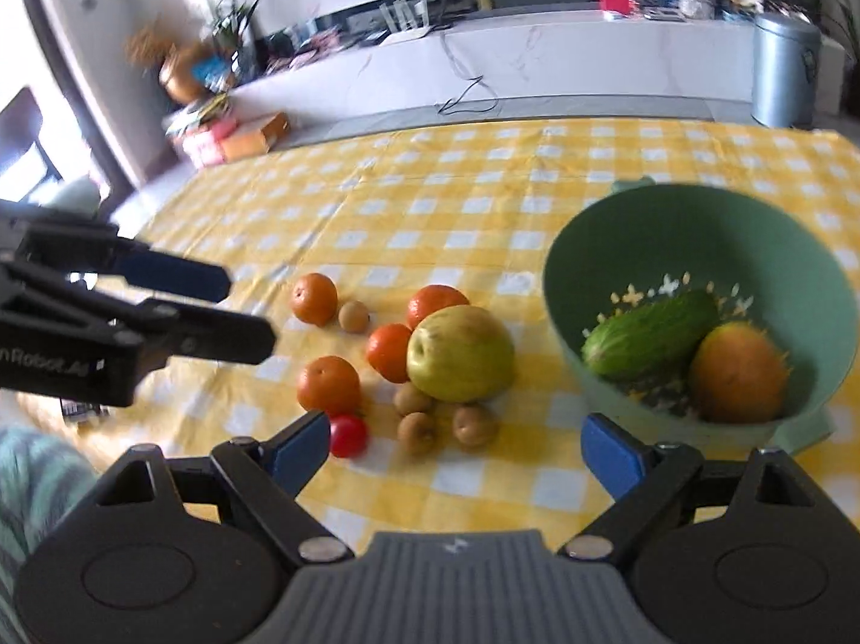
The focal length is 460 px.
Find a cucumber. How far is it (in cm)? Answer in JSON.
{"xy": [657, 335], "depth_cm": 20.9}
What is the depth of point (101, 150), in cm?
205.6
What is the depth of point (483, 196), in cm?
47.5
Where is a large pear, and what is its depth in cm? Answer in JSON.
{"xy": [459, 352], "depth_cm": 26.2}
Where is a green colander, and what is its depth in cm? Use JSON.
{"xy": [647, 234], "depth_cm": 31.0}
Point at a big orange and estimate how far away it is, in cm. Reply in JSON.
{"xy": [328, 384], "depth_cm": 30.0}
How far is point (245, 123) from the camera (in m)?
2.06
